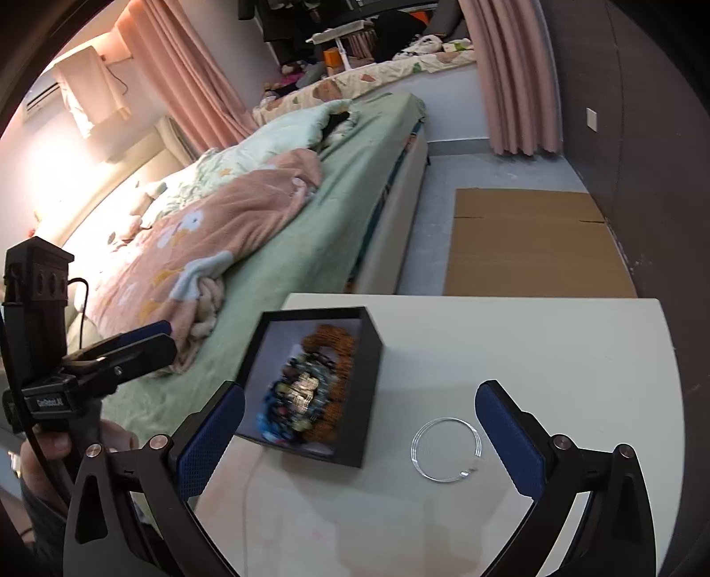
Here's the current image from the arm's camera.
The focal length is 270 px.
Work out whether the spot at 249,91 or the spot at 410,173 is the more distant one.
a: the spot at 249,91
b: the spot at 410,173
a: the spot at 249,91

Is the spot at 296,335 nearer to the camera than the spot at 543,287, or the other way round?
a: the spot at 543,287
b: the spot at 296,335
b: the spot at 296,335

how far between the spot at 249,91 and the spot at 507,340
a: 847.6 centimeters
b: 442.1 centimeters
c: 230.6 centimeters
c: 230.6 centimeters

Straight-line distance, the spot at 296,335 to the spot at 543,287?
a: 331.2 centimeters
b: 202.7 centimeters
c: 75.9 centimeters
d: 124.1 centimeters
c: 75.9 centimeters

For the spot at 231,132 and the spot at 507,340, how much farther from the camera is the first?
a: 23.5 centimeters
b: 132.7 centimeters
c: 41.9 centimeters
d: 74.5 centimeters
b: 132.7 centimeters

